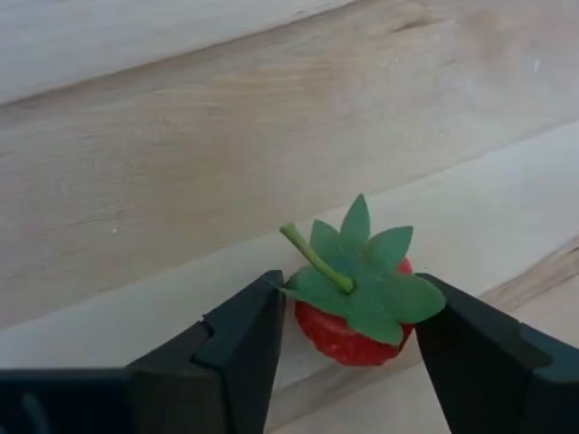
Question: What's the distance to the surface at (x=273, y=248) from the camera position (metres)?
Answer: 0.110 m

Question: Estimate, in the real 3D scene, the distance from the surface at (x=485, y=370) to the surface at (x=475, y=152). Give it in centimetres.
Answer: 7.8 cm

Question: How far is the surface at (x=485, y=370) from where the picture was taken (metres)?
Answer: 0.067 m

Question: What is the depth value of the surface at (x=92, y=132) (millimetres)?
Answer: 98 mm

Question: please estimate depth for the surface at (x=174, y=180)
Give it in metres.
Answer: 0.103 m

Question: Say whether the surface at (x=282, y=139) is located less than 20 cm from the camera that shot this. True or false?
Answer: True

